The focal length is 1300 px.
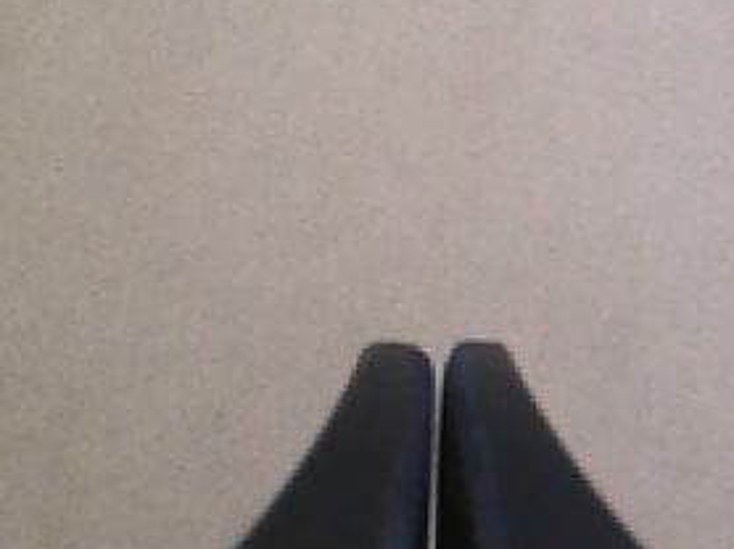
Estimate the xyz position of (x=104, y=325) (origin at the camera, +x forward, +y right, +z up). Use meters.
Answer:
(0.291, -0.057, -0.011)

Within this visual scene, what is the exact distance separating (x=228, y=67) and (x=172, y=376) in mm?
70

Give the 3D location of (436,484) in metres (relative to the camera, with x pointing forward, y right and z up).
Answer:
(0.103, 0.005, -0.016)

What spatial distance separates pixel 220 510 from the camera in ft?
0.938

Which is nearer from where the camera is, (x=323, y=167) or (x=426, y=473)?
(x=426, y=473)

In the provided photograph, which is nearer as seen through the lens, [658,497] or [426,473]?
[426,473]

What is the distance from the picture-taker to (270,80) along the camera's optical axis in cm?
29.5

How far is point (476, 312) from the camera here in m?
0.287

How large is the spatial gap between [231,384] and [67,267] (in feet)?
0.146

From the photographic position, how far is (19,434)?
0.949 ft

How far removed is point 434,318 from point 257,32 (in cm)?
7.7

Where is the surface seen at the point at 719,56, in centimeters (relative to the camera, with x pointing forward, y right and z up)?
(29.0, 8.0, 4.9)

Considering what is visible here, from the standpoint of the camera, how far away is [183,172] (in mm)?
294

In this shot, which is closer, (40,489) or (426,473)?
(426,473)

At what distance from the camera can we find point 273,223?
0.956 ft

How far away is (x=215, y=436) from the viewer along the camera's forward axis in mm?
287

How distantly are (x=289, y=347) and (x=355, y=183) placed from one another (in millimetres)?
39

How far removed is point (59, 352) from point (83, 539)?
0.128 feet

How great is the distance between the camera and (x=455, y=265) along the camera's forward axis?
11.37 inches

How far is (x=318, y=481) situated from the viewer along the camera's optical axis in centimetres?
9.5
